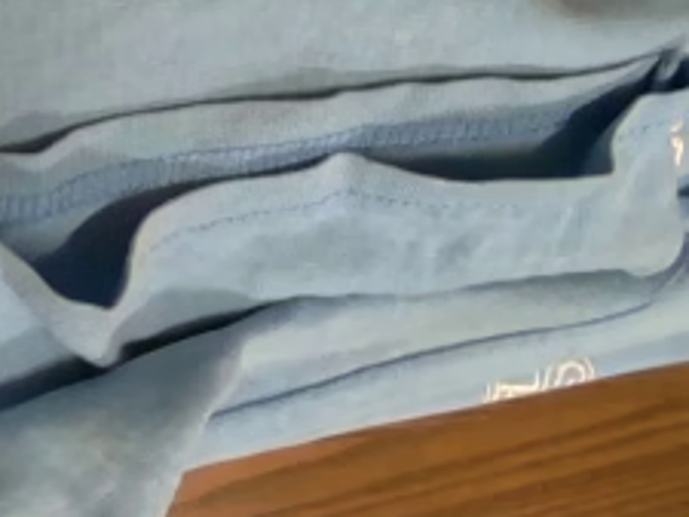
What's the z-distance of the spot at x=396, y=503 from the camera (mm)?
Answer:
312 millimeters
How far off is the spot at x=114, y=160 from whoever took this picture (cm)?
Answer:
17.5 centimeters
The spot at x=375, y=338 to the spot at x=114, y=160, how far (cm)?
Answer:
8.1 centimeters
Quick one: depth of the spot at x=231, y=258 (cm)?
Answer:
19.4 centimeters
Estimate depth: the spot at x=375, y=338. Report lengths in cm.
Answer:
23.1 centimeters
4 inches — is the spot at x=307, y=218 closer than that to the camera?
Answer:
No
